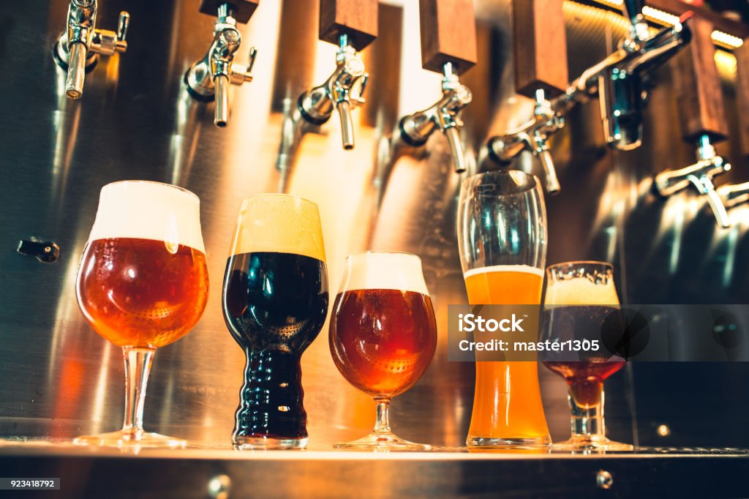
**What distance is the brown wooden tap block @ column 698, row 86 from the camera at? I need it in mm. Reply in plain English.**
The camera is separated from the brown wooden tap block @ column 698, row 86 by 1079 mm.

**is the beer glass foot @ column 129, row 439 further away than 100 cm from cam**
no

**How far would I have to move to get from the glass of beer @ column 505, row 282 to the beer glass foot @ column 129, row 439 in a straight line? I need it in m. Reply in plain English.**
The 3D distance between the glass of beer @ column 505, row 282 and the beer glass foot @ column 129, row 439 comes to 0.322 m.

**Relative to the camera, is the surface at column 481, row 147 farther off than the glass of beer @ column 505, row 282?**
yes

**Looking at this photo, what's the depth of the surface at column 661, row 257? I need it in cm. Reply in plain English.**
The camera sees the surface at column 661, row 257 at a depth of 107.1 cm.

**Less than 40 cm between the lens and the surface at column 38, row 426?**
no

